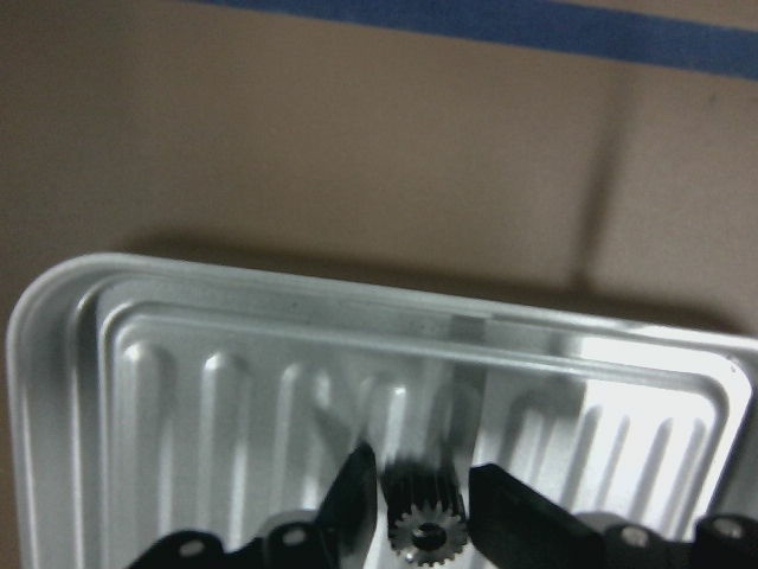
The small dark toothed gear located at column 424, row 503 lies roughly 2.8 cm from the fingertips.
